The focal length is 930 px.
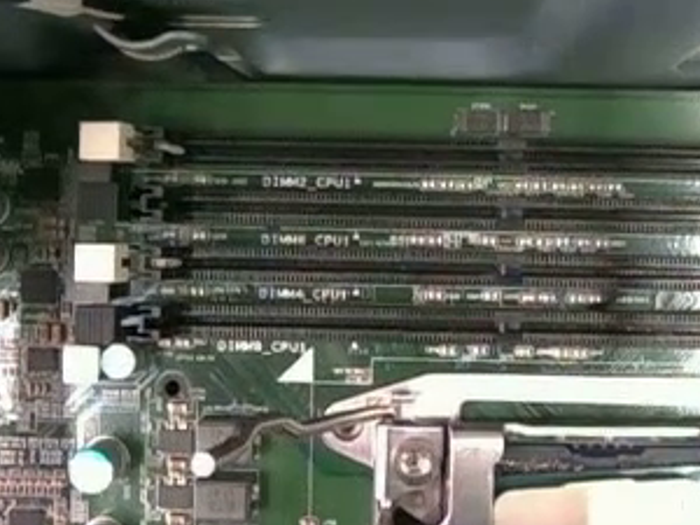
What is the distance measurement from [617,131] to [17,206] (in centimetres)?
11.3

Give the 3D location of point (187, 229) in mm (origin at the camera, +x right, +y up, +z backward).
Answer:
(-30, 6, -170)

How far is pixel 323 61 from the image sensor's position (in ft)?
0.55

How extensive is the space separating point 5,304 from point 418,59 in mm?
89

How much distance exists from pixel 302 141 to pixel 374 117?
1.4 cm

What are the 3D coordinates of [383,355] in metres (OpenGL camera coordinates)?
(0.006, -0.017, -0.172)

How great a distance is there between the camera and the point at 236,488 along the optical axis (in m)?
0.17

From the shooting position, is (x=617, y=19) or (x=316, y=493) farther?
(x=316, y=493)

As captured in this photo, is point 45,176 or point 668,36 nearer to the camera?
point 668,36

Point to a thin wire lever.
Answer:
[267, 430]

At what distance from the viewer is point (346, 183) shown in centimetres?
17.1

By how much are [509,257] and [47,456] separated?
0.306 feet

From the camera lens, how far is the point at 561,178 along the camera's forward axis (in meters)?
0.17

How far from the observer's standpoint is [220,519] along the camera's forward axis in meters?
0.17

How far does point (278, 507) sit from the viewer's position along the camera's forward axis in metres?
0.17

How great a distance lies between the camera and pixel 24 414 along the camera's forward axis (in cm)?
17.4

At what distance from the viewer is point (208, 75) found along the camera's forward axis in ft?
0.56

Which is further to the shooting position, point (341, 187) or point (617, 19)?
point (341, 187)
